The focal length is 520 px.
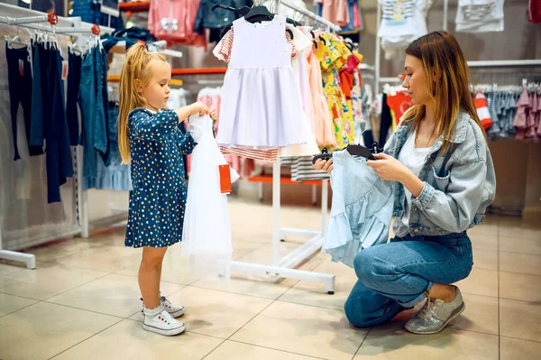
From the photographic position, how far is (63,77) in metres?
4.00

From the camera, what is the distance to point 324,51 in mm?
3303

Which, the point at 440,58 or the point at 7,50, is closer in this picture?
the point at 440,58

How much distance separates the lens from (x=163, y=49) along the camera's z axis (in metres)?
4.36

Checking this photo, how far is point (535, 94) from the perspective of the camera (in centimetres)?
469

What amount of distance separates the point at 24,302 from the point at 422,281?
2.02 m

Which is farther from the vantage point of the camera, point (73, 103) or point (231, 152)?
point (73, 103)

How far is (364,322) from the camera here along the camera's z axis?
7.84ft

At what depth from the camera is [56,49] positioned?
140 inches

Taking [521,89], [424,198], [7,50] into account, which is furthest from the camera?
[521,89]

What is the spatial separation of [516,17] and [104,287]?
479cm

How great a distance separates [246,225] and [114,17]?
252 cm

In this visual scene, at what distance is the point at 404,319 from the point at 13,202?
282 cm

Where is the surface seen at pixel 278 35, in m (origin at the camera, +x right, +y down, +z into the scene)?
(0.04, -0.78, 2.79)

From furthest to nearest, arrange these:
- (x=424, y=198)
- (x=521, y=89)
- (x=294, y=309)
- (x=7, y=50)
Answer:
(x=521, y=89), (x=7, y=50), (x=294, y=309), (x=424, y=198)

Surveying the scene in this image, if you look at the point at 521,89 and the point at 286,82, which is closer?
the point at 286,82

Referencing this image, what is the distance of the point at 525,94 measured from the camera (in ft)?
15.4

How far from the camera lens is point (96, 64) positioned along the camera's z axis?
12.4 feet

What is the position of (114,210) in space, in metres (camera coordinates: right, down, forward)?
(-1.47, 0.29, 4.89)

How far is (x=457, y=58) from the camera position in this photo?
2.13 metres

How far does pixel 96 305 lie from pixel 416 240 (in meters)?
1.65

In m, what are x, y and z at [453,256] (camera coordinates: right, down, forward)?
(0.80, 0.33, 2.25)

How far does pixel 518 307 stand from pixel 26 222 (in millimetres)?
3318
